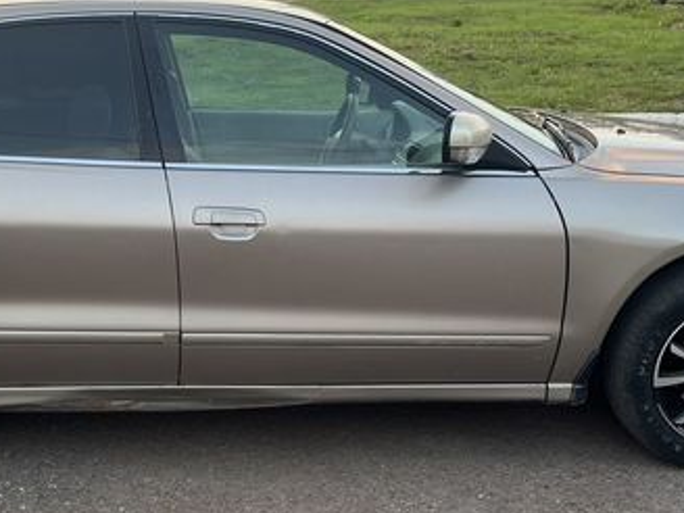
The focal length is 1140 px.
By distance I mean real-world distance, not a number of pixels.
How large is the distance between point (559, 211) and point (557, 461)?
0.89 metres

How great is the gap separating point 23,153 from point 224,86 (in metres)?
0.79

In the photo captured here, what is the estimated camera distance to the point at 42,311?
11.9 feet

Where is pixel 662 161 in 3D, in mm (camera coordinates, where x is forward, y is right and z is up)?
(4108, 1090, 327)

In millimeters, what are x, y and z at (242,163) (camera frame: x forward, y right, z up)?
(3752, -328, 306)

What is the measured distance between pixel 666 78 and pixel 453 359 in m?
10.6

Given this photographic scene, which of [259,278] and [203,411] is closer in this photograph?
[259,278]

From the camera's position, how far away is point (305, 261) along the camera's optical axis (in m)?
3.70

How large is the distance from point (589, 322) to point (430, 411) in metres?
0.87

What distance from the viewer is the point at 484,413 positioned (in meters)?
4.51

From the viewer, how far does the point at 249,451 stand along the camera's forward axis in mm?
4063

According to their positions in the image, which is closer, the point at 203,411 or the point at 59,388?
the point at 59,388

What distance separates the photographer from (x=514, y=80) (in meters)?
13.6

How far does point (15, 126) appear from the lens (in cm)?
369

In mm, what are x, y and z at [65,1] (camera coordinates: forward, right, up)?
(3891, -960, 892)

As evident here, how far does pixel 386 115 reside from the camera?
12.9 ft

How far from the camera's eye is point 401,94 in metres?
3.92

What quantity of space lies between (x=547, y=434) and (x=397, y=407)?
1.91 ft

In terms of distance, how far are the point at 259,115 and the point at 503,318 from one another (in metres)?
1.13

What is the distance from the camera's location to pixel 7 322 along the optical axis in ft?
11.9

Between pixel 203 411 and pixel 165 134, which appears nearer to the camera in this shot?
pixel 165 134
